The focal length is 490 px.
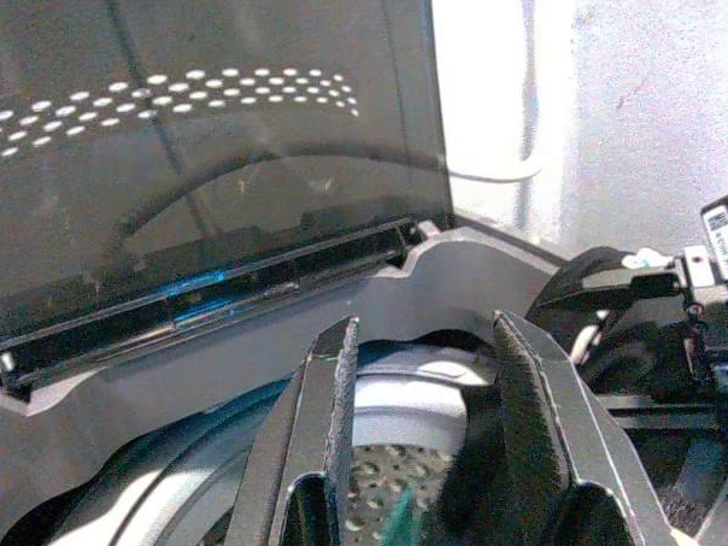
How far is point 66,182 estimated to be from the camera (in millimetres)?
317

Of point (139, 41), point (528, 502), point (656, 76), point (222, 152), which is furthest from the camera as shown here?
point (656, 76)

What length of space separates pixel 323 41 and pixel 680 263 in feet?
0.929

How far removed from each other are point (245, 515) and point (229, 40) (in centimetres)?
34.2

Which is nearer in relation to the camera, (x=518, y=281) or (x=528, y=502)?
(x=528, y=502)

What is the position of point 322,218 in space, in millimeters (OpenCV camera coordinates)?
(-35, -46, 419)

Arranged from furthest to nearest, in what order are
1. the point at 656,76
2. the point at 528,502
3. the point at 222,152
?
the point at 656,76
the point at 222,152
the point at 528,502

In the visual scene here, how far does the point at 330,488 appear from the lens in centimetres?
7.0

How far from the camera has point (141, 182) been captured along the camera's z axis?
0.341m

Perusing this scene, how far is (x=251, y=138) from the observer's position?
36.7 centimetres

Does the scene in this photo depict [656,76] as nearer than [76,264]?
No

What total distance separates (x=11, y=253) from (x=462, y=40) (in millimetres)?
544

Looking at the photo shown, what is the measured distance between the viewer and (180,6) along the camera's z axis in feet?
1.035

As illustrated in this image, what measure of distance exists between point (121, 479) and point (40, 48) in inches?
12.49

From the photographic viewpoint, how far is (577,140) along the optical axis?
28.79 inches

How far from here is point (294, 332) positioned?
1.350 feet

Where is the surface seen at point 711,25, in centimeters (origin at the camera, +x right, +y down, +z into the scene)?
(39.5, -28.1, 55.6)

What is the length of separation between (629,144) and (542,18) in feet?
0.685

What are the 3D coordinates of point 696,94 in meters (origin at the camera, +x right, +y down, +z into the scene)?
(0.399, -0.215, 0.586)

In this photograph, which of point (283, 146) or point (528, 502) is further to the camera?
point (283, 146)

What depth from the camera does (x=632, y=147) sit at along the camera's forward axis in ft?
2.190

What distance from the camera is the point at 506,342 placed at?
0.098 m

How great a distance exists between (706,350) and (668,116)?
0.513 m
